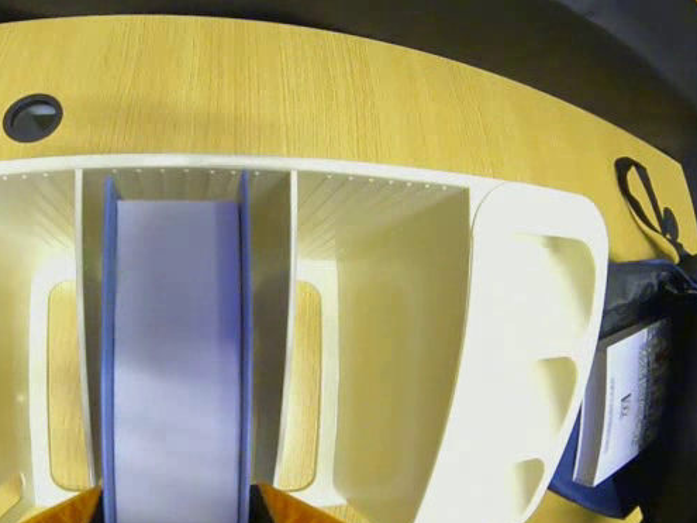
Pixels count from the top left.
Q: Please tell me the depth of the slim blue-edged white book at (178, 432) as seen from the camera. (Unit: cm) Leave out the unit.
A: 11.2
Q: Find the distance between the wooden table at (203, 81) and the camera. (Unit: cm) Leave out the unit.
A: 36.1
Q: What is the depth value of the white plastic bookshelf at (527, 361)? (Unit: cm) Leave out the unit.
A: 22.2
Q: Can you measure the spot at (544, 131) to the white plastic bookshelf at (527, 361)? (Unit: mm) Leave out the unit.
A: 407
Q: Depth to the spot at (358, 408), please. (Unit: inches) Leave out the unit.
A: 11.9
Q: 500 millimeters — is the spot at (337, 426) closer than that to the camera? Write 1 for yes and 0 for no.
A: 1
